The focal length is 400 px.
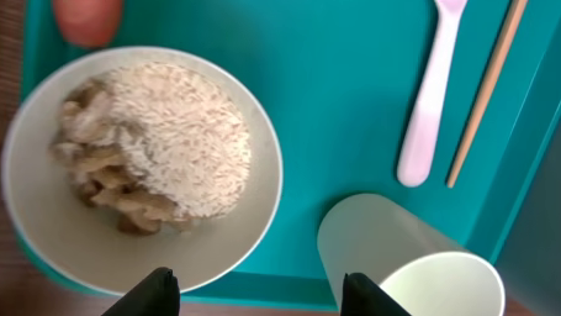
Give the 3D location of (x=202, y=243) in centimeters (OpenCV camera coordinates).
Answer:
(-4.2, 4.6, 21.6)

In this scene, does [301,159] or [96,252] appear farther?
[301,159]

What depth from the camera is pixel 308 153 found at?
0.788 ft

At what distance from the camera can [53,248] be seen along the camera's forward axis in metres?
0.178

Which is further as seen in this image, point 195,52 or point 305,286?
point 305,286

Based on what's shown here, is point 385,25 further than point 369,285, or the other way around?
point 385,25

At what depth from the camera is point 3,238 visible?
21.6cm

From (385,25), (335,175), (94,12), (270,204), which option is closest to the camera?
(94,12)

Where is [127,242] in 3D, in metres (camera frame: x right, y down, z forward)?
(-0.083, 0.046, 0.214)

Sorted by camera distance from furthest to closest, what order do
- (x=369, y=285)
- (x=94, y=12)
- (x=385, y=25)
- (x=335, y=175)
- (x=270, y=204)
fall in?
(x=335, y=175)
(x=385, y=25)
(x=270, y=204)
(x=94, y=12)
(x=369, y=285)

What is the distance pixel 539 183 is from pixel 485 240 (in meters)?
0.052

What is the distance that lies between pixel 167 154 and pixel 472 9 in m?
0.190

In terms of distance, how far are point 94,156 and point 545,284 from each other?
27.2cm

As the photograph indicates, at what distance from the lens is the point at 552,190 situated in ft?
0.841

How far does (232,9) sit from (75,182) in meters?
0.121

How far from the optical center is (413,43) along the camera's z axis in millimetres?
231

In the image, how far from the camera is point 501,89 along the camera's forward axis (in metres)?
0.256

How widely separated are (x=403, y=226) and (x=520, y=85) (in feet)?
0.425

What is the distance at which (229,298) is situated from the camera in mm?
245

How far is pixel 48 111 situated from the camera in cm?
16.9

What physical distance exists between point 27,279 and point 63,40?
142 mm

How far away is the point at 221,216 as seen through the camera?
0.222 meters

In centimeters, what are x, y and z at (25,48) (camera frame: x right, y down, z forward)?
(-11.6, -5.0, 17.4)
